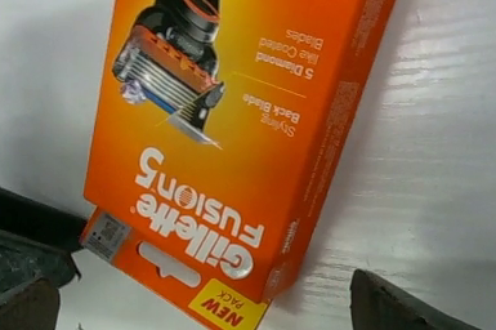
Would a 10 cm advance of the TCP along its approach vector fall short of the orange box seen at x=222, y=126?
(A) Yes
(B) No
(B) No
